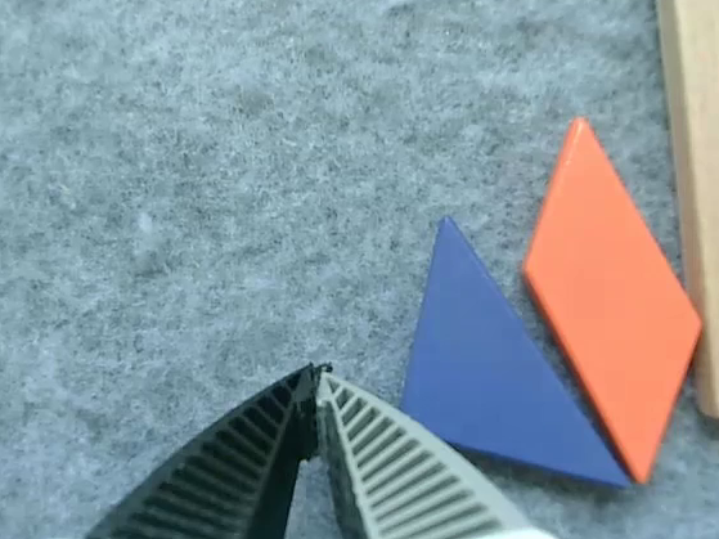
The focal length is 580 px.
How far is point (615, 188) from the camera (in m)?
0.116
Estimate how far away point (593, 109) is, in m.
0.126
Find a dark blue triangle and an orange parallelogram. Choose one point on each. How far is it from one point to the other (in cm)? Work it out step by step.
Dark blue triangle: pixel (484, 389), depth ≈ 11.7 cm
Orange parallelogram: pixel (610, 295), depth ≈ 11.5 cm
Offset across the image ≈ 3.1 cm
Depth offset = 11.7 - 11.5 = 0.2 cm
Distance = √(offset across the image² + depth offset²) = √(3.1² + 0.2²) = 3.1 cm
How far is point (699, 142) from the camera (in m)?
0.116
